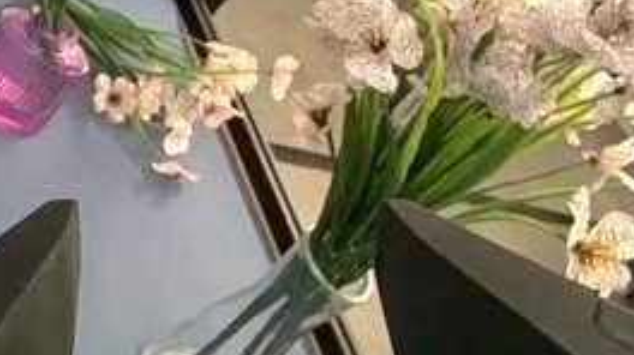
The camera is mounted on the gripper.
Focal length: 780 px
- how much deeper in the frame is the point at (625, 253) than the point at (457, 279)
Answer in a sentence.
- The depth gap between the point at (457, 279) and the farther point at (625, 253) is 6.8 inches.
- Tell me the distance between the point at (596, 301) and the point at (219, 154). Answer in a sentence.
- The Euclidean distance from the point at (596, 301) to the point at (219, 154) measures 22.4 inches.
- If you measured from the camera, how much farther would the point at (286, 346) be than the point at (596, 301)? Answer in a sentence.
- Taking the point at (596, 301) as the reference, the point at (286, 346) is farther away by 13.6 inches.
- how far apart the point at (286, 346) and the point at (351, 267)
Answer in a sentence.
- The real-world distance between the point at (286, 346) and the point at (351, 267) is approximately 2.9 inches.
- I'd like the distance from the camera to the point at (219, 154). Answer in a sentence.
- Along the camera's viewing axis, the point at (219, 154) is 25.2 inches out.
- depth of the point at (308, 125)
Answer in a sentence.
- The point at (308, 125) sits 12.3 inches from the camera.
